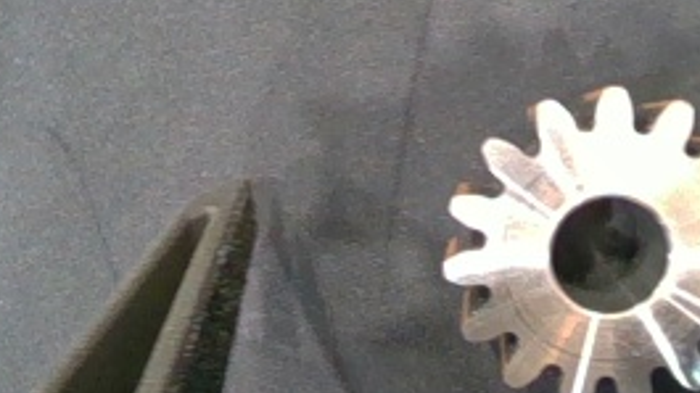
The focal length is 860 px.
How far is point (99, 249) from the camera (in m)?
0.14
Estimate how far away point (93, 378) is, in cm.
8.7
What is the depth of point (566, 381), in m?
0.11
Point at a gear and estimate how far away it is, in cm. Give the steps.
Position in the image: (598, 267)
Opposite edges: (610, 88), (610, 381)
Size in the image = 381 - 88 = 293 px
Real size ≈ 3.7 cm
Distance = focal length · real size / size in the image = 860 · 3.7 / 293 = 10.9 cm
